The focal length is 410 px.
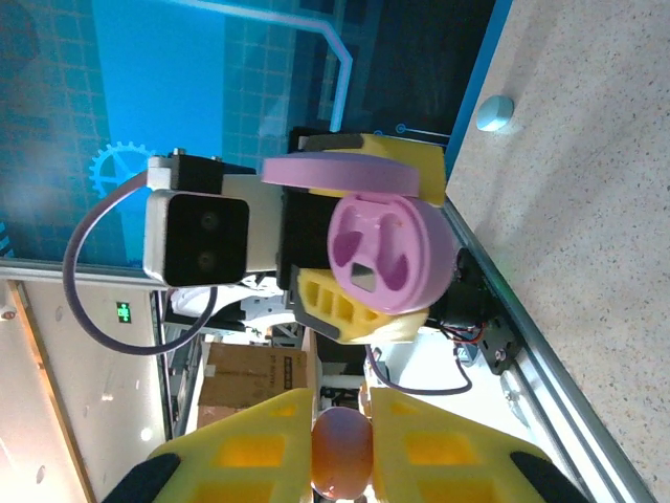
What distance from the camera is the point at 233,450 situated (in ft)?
0.231

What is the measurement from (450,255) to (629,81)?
37.0 centimetres

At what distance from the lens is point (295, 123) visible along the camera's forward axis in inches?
28.60

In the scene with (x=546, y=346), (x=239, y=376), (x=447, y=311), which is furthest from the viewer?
(x=239, y=376)

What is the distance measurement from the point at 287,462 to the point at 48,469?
16.316 feet

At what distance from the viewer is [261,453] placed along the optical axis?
71 mm

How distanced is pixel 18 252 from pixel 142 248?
25.0 cm

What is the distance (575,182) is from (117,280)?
82.9 centimetres

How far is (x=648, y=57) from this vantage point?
0.353 meters

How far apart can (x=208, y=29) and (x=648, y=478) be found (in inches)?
29.70

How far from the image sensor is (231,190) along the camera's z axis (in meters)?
0.207

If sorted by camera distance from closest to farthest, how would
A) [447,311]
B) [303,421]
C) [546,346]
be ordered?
1. [303,421]
2. [546,346]
3. [447,311]

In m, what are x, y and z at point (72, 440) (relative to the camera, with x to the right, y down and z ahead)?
(-2.507, 1.757, 3.853)

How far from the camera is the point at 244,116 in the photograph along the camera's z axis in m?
0.712

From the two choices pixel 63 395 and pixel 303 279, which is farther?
pixel 63 395

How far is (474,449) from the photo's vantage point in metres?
0.066

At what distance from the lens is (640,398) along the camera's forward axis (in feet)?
1.085

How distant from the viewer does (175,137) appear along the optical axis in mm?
722

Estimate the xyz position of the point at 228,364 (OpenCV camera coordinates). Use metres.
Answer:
(-0.567, 0.570, 2.153)

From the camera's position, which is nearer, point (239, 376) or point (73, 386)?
point (239, 376)

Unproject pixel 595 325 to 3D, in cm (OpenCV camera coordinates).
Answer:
(24.3, 6.5, 38.1)

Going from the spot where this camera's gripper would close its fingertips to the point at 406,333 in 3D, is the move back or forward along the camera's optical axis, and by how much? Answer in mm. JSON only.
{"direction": "forward", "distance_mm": 63}

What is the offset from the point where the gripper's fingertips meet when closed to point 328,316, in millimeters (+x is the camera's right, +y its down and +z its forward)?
(-5, -9, 81)

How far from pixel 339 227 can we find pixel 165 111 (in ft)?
2.141

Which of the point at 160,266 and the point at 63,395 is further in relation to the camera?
the point at 63,395

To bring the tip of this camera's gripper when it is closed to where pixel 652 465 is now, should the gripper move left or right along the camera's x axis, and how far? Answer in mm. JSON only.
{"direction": "right", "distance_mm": 244}

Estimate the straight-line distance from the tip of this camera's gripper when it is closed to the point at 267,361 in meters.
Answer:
2.231
